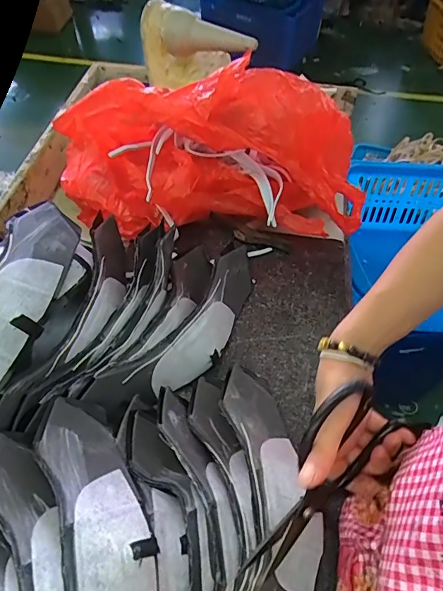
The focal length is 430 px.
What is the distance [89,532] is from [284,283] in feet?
1.329

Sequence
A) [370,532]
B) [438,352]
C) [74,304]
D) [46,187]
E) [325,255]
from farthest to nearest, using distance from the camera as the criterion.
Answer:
1. [438,352]
2. [46,187]
3. [325,255]
4. [74,304]
5. [370,532]

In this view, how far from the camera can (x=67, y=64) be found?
8.222ft

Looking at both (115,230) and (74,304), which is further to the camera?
(115,230)

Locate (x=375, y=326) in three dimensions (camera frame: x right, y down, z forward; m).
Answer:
(0.134, 0.027, 0.374)

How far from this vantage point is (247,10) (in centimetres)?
243.2

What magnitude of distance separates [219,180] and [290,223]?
124 mm

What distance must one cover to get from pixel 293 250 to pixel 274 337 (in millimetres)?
162

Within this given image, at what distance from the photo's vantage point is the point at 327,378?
1.181 feet

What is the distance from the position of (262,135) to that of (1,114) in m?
2.350

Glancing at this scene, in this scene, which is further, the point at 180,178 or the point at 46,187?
the point at 46,187

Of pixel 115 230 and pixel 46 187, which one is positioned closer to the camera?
pixel 115 230

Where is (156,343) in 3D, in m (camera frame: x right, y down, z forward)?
(-0.074, 0.055, 0.494)

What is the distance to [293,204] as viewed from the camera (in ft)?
2.267

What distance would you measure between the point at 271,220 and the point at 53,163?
1.355ft

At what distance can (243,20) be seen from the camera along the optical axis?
8.205 feet

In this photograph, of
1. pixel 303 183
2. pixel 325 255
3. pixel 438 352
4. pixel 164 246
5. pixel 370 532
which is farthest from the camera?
pixel 438 352

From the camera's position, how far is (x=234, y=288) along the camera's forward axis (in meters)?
0.588

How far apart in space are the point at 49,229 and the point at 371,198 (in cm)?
82.5

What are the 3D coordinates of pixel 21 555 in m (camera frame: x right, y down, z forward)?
(-0.158, 0.206, 0.341)

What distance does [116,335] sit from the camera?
0.481 m

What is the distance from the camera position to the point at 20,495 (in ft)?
1.274

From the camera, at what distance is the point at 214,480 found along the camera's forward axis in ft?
1.393
